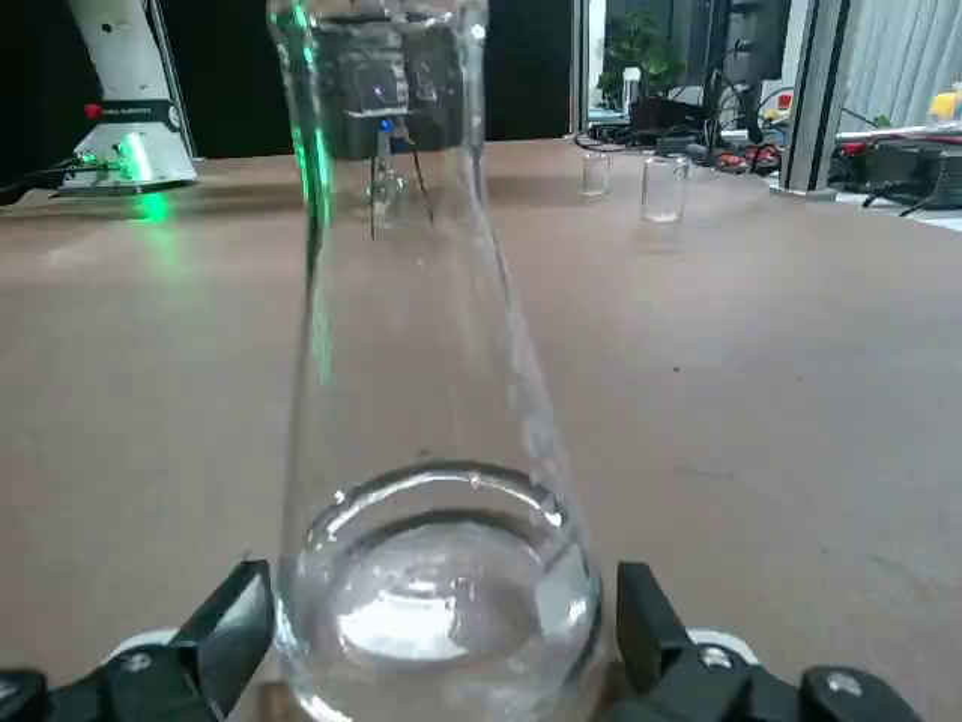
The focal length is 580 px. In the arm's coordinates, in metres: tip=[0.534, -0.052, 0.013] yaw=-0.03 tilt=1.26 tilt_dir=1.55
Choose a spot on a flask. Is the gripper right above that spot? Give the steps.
Flask: pixel (429, 450)
Spot straight below the gripper: (451, 567)
Offset right in the picture ~ -0.010 m
Offset up in the picture ~ 0.050 m
Picture right, in the arm's axes = (cos(yaw), sin(yaw)) = (cos(-0.03), sin(-0.03)) = (1.000, -0.030)
Picture up, in the arm's axes = (-sin(yaw), cos(yaw)) = (0.030, 1.000)
Move = offset right * picture right + offset up * picture up = -0.010 * (1.000, -0.030) + 0.050 * (0.030, 1.000) = (-0.009, 0.050) m
Goal = tip + move = (0.534, -0.052) + (-0.009, 0.050) = (0.525, -0.002) m
Distance to move = sqrt((-0.009)**2 + 0.050**2) = 0.051 m
Lined up (within 0.02 m)? 0.051 >= 0.02, so no
